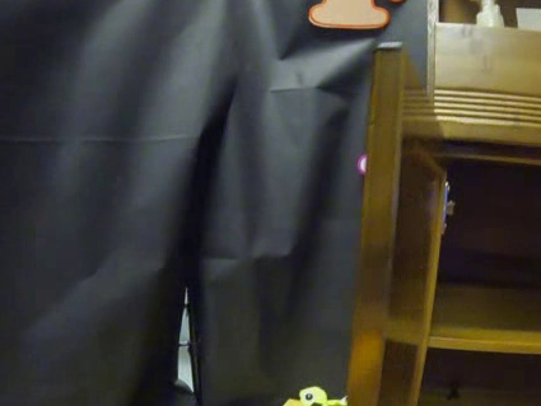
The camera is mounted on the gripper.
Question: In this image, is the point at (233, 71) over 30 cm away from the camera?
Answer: yes

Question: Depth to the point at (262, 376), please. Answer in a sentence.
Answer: Judging by eye, the point at (262, 376) is 79 cm from the camera.

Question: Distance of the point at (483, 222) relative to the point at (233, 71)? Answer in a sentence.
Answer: As the crow flies, the point at (233, 71) to the point at (483, 222) is 57 cm.

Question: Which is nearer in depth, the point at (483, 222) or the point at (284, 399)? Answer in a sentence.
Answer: Of the two, the point at (483, 222) and the point at (284, 399), the one nearest the camera is the point at (483, 222).

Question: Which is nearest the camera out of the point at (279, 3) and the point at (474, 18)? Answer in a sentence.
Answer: Of the two, the point at (279, 3) and the point at (474, 18), the one nearest the camera is the point at (474, 18).

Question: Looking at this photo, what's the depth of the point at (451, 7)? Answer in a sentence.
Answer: The camera is separated from the point at (451, 7) by 69 cm.

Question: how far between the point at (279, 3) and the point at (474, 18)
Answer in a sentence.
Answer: The point at (279, 3) and the point at (474, 18) are 42 cm apart.

